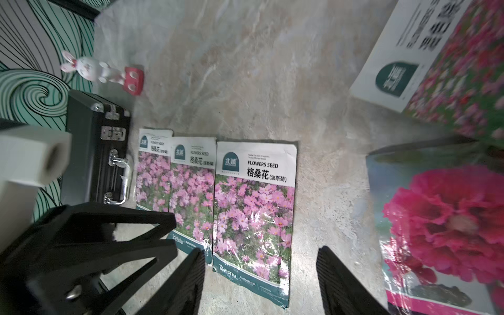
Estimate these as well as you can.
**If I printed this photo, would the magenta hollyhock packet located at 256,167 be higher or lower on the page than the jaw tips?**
higher

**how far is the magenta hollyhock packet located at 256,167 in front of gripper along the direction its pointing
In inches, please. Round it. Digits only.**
5

